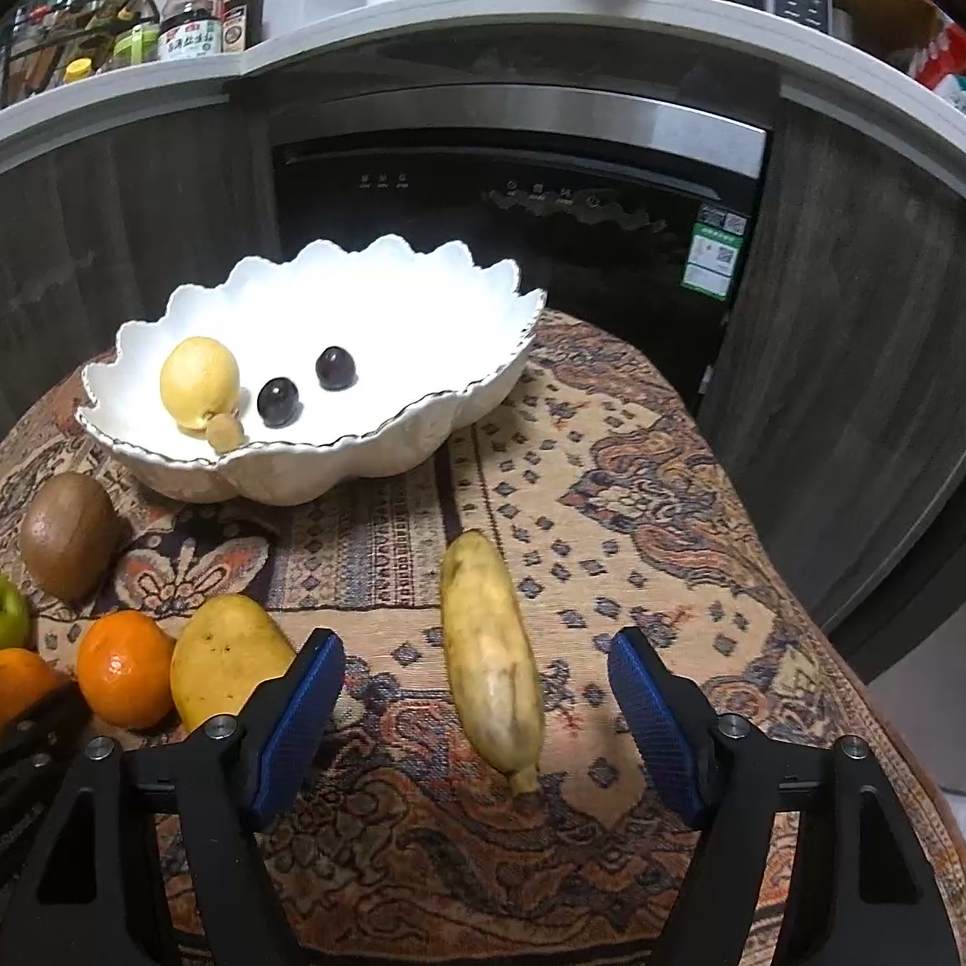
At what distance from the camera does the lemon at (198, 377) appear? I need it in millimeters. 220 millimeters.
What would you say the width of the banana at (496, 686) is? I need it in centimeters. I'd say 2.9 centimeters.
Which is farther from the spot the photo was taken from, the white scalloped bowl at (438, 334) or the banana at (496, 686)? The white scalloped bowl is further away.
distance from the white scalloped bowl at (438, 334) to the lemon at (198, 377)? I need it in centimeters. About 16.4 centimeters, straight-line.
